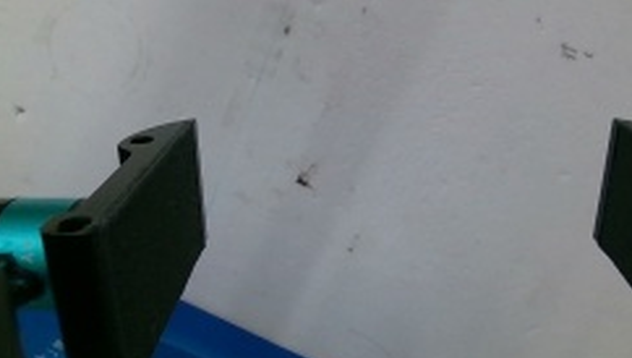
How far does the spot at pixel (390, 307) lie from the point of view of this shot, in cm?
The camera is separated from the spot at pixel (390, 307) by 29.5 cm.

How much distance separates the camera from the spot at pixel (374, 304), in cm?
From the lens, the spot at pixel (374, 304) is about 29.6 cm away.

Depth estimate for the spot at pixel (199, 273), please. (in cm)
Looking through the camera, the spot at pixel (199, 273) is about 30.7 cm away.

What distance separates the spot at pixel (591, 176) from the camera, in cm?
Judging by eye, the spot at pixel (591, 176) is 27.0 cm from the camera.

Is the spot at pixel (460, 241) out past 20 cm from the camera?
yep

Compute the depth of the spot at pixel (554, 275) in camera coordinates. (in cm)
The distance from the camera to the spot at pixel (554, 275) is 28.1 cm.

